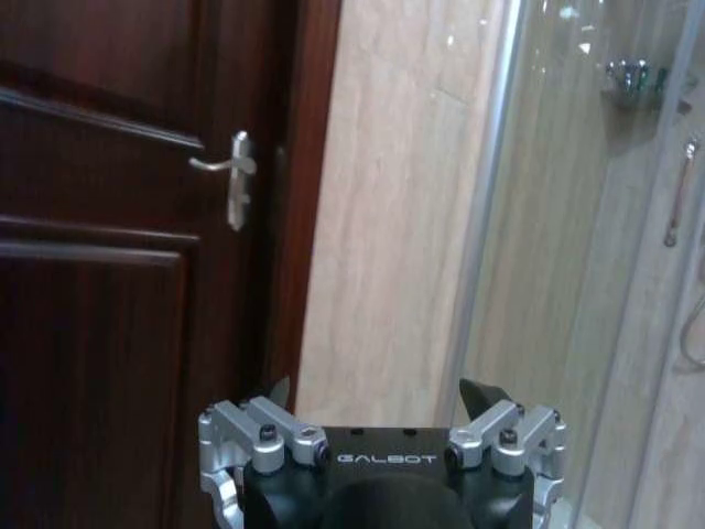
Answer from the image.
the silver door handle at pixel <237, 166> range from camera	0.72m
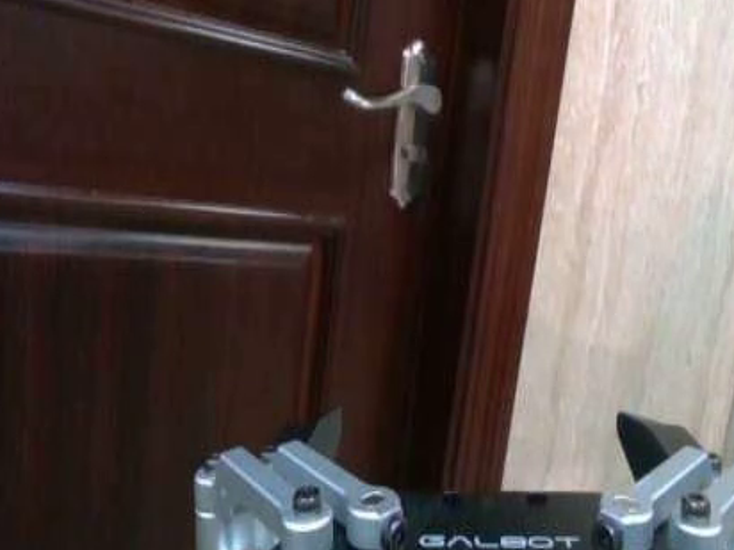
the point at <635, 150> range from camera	0.71m
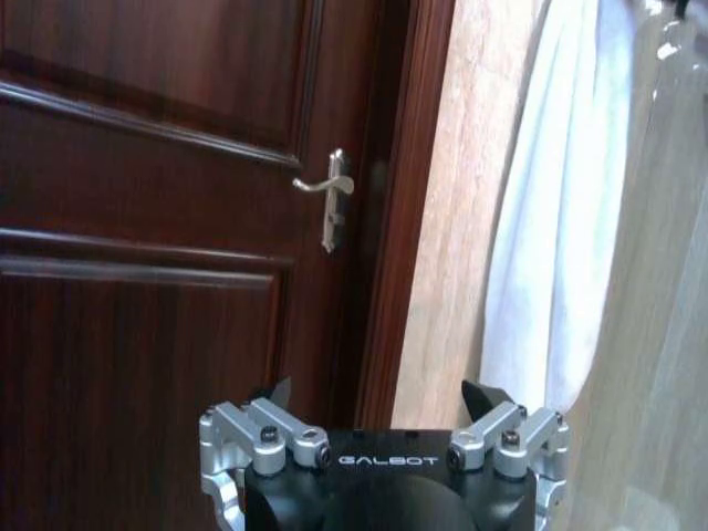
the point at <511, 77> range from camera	0.75m
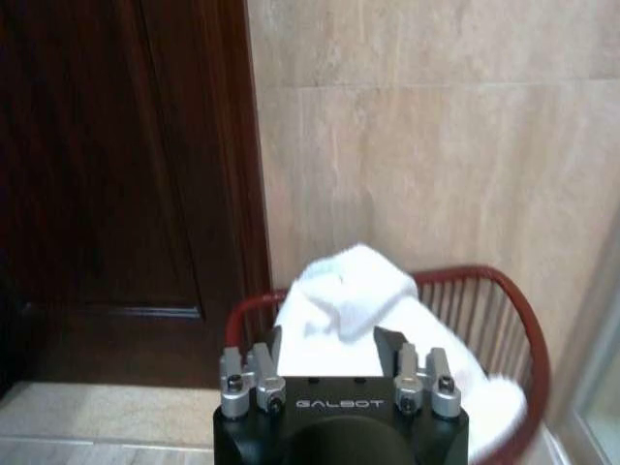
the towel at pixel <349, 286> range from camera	0.37m
